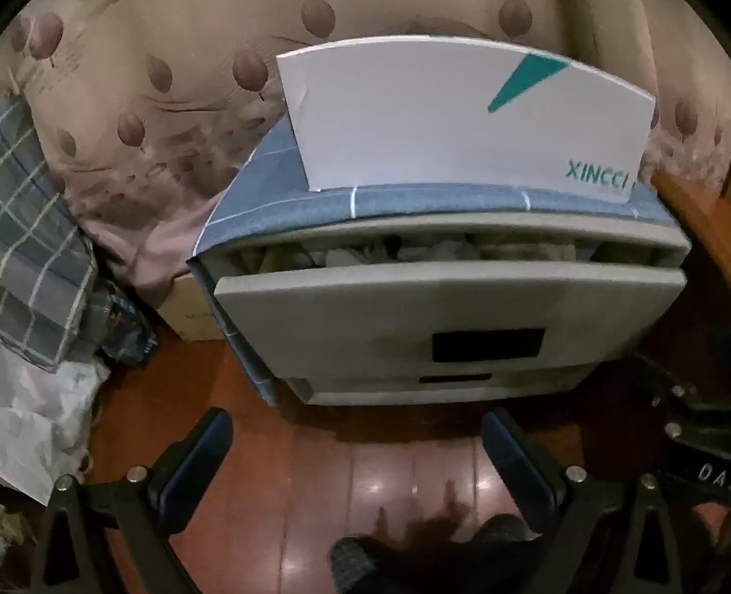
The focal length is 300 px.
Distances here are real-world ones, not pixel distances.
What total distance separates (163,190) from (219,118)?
0.773ft

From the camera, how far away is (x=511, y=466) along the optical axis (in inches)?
3.11

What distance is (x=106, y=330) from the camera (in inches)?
22.09

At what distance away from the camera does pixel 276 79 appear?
41.8 centimetres

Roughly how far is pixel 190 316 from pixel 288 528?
53.6cm

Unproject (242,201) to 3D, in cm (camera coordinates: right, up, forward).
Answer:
(-11.4, 9.1, 25.7)

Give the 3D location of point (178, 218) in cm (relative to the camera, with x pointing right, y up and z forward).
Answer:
(-44.2, 19.5, 60.6)

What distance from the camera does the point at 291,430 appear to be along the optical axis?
0.58 meters

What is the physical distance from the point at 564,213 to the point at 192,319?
0.77 m

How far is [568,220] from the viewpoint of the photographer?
7.80 inches

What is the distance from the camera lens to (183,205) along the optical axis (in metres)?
0.60

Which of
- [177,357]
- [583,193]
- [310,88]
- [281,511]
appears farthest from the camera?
[177,357]

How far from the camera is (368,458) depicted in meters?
0.54

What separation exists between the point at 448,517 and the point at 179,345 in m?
0.82

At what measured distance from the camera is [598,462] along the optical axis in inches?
16.52

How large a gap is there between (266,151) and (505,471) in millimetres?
383

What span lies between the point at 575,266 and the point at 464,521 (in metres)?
0.50

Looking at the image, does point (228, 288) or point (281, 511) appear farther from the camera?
point (281, 511)

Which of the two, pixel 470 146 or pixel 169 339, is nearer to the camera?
pixel 470 146

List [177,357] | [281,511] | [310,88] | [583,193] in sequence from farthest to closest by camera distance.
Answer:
[177,357]
[281,511]
[583,193]
[310,88]

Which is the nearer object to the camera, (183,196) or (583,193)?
(583,193)

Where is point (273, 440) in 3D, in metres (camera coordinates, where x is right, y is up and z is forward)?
(-0.196, -0.303, 0.572)

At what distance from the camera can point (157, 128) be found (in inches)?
16.61
